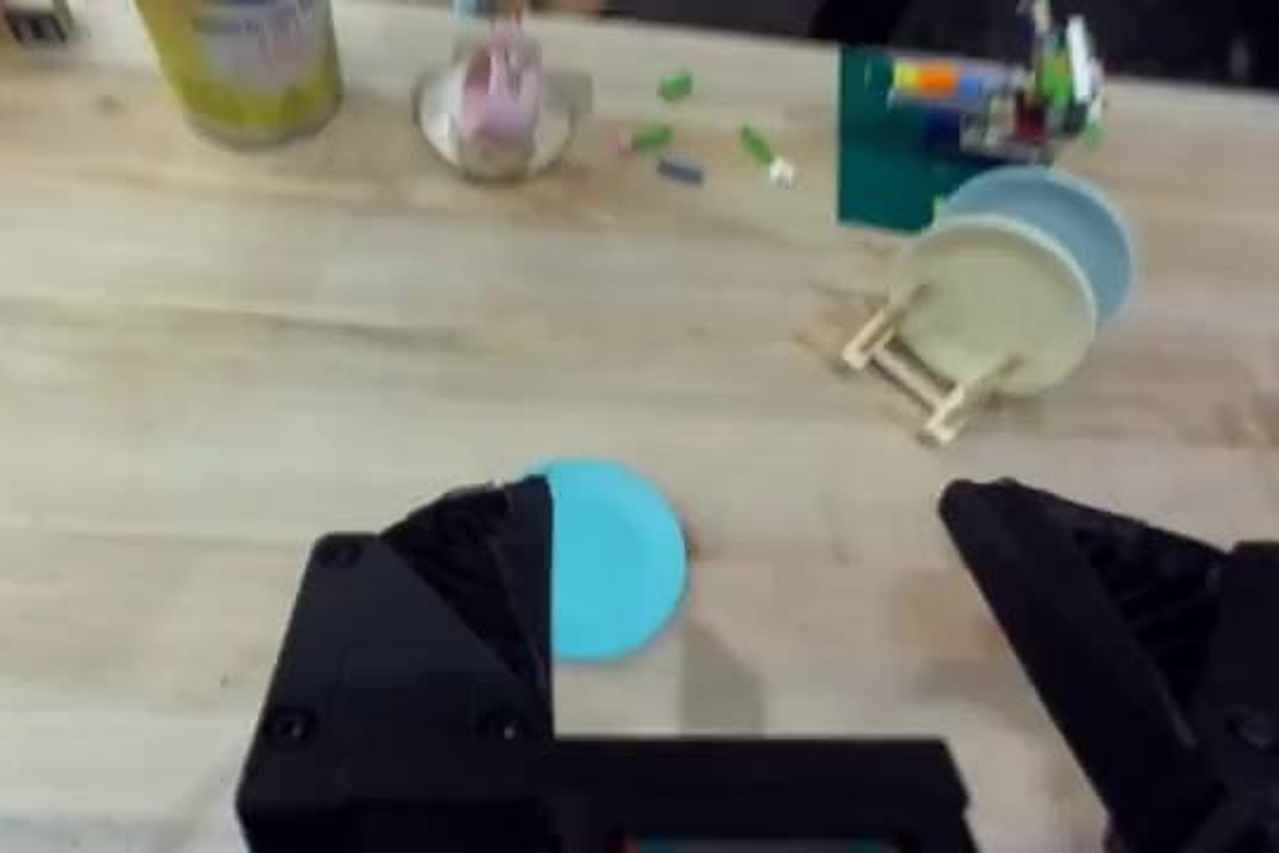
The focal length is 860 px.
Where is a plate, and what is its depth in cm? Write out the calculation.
Position in the image: (616, 531)
Opposite edges: (602, 461), (625, 652)
Span in the image = √((625 − 602)² + (652 − 461)²) = 192 px
Actual span ≈ 10.7 cm
Distance from the camera = focal length × actual span / span in the image = 860 × 10.7 / 192 = 47.9 cm
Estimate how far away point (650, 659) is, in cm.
46.8
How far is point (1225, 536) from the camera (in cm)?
53.8
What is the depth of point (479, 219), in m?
0.561
